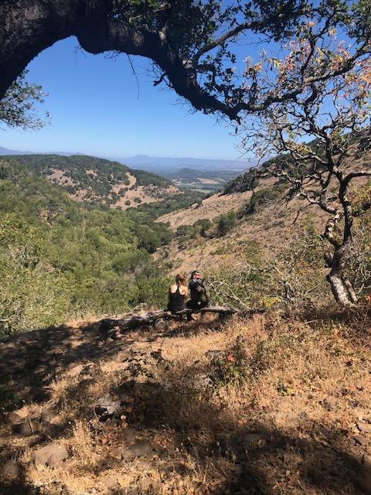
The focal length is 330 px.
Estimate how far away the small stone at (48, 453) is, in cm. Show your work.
Edge pixels: (33, 461), (67, 450)
Physical size: about 38.3 cm
Apparent size = sqrt((67 - 33)^2 + (461 - 450)^2) = 36 px
Depth = focal length * physical size / apparent size = 330 * 38.3 / 36 = 351.1 cm
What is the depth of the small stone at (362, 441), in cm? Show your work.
Edge pixels: (353, 435), (369, 444)
Physical size: about 17.5 cm
Apparent size = sqrt((369 - 353)^2 + (444 - 435)^2) = 18 px
Depth = focal length * physical size / apparent size = 330 * 17.5 / 18 = 320.8 cm
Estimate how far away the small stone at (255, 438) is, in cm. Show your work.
Edge pixels: (243, 437), (264, 439)
Physical size: about 22.5 cm
Apparent size = sqrt((264 - 243)^2 + (439 - 437)^2) = 21 px
Depth = focal length * physical size / apparent size = 330 * 22.5 / 21 = 353.6 cm
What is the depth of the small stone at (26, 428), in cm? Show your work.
Edge pixels: (13, 431), (37, 424)
Physical size: about 33.5 cm
Apparent size = sqrt((37 - 13)^2 + (431 - 424)^2) = 25 px
Depth = focal length * physical size / apparent size = 330 * 33.5 / 25 = 442.2 cm
